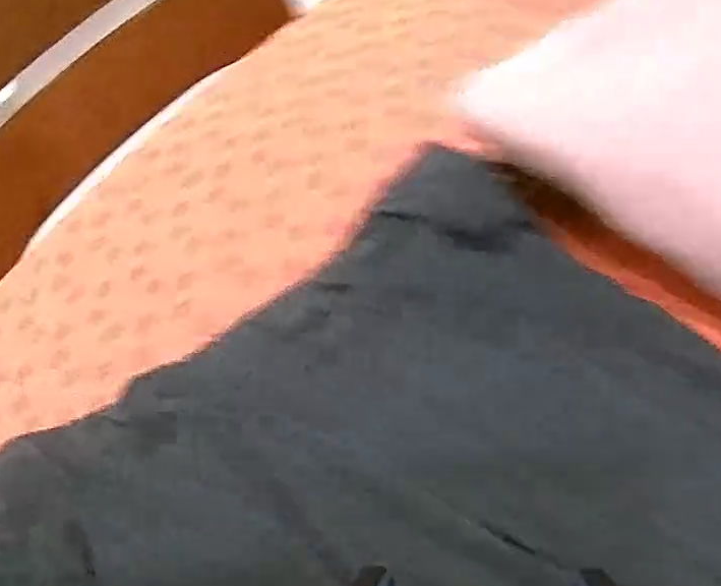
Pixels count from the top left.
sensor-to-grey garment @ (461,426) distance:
22.3 cm
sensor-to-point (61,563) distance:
25.0 cm
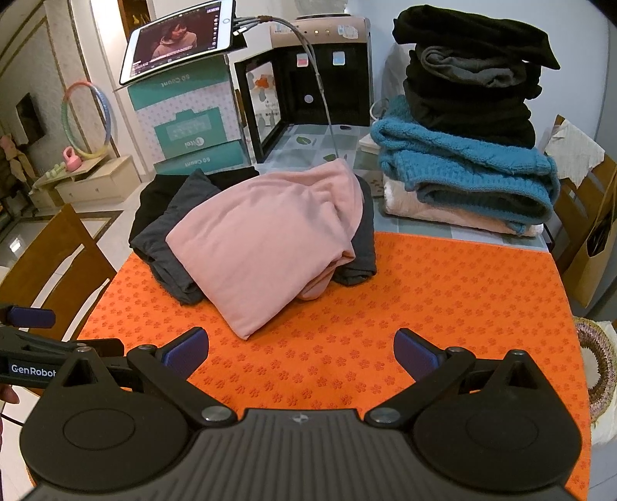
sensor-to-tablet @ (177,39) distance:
31.7 cm
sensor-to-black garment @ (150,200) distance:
46.9 cm
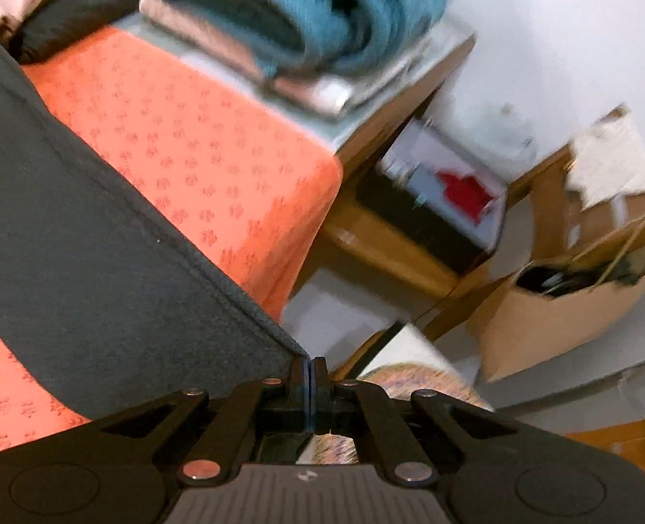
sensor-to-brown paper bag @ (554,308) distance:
43.8 cm
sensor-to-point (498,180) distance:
78.3 cm
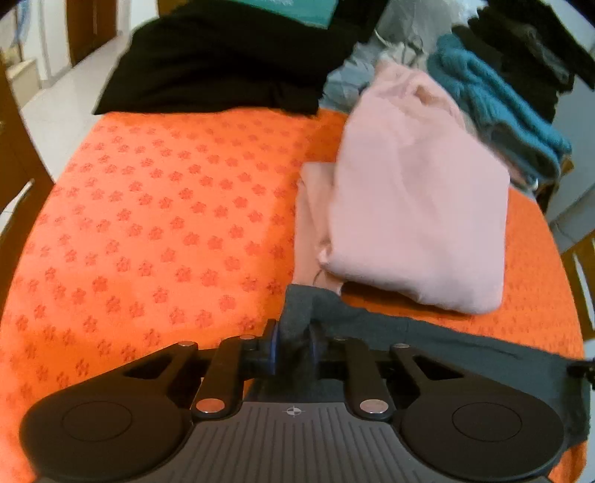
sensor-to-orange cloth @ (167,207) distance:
19.3 cm
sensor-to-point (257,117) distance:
27.5 cm
